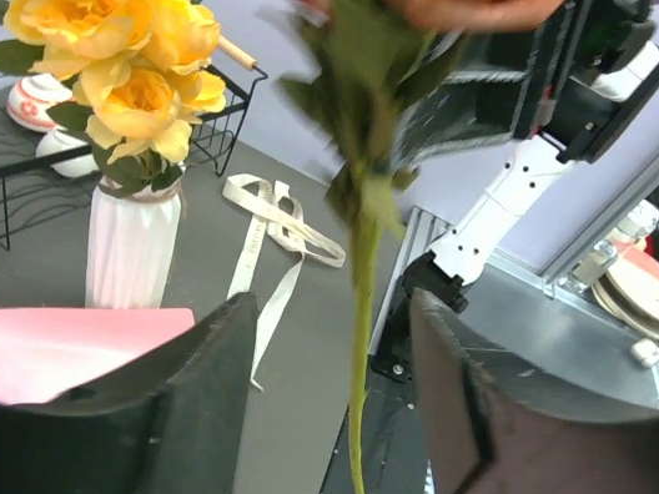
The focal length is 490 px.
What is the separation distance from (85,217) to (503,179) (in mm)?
544

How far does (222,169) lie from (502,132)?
69.6cm

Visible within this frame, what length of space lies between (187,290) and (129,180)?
274mm

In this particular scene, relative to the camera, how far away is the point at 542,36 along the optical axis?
0.554 ft

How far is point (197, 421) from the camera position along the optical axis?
8.2 cm

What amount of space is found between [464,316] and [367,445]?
308 millimetres

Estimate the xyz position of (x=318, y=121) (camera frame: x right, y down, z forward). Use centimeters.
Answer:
(-0.3, -3.5, 13.6)

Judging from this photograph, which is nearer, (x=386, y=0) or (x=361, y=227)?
(x=386, y=0)

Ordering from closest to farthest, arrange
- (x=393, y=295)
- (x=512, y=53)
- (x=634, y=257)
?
1. (x=512, y=53)
2. (x=393, y=295)
3. (x=634, y=257)

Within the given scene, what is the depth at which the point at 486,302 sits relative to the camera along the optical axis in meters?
0.847

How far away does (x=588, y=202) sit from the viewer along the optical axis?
0.854m

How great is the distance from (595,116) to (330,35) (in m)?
0.458

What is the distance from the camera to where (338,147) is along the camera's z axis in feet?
0.447

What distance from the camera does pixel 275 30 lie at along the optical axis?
82.2 cm

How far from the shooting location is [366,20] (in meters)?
0.122

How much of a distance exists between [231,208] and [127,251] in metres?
0.329

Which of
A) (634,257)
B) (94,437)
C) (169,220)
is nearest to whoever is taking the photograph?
(94,437)

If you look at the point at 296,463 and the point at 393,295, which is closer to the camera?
the point at 296,463

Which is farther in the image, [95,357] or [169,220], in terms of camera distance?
[95,357]

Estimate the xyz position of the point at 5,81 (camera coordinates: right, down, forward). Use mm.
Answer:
(-496, -253, 733)

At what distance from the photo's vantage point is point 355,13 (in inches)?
4.79

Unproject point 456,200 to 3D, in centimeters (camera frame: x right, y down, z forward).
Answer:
(24.5, -9.1, 94.2)

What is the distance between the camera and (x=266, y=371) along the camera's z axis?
0.601m
